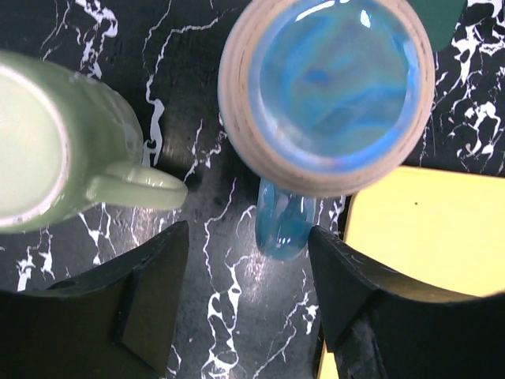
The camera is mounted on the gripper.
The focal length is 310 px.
The approach-axis offset between the TCP and the mug located at (71, 133) is 2.2 cm.
In camera coordinates, the light blue cup located at (327, 82) has a depth of 11.1 cm.
The depth of the handle located at (127, 185) is 15.9 cm.
Compared with the jaws, the handle located at (127, 185) is off to the left.
